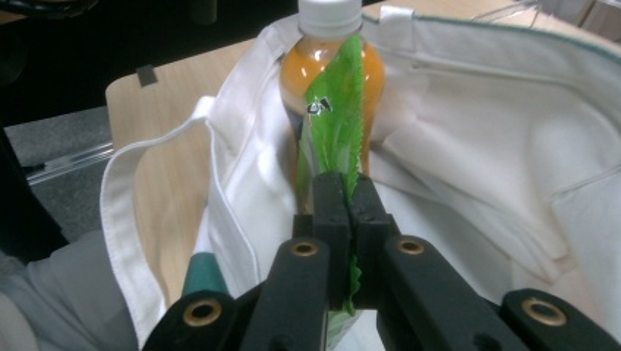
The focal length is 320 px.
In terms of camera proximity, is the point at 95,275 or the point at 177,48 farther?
the point at 177,48

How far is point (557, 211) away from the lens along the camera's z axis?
18.9 centimetres

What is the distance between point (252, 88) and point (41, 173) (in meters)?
1.322

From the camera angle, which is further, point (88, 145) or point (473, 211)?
point (88, 145)

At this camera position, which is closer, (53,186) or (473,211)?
(473,211)

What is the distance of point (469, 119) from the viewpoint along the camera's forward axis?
0.256m

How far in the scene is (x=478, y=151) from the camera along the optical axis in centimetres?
25.9

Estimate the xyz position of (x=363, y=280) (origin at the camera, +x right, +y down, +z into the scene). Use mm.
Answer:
(14, 26, 80)

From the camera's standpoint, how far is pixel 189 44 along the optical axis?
3.473 ft

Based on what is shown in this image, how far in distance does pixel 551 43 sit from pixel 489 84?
2.16 inches

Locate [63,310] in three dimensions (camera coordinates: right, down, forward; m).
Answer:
(-0.227, 0.123, 0.291)

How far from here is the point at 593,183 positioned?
0.168 m

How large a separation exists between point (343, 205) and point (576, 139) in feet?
0.556

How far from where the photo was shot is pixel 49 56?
97.5cm

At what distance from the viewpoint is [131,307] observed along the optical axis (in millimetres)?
208

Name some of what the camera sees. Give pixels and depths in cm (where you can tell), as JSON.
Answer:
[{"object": "orange juice bottle", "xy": [298, 76], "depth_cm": 16.6}, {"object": "green packet", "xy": [333, 123]}]

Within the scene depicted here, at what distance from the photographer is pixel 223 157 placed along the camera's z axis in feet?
0.604

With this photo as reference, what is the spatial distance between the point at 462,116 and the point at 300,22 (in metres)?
0.169
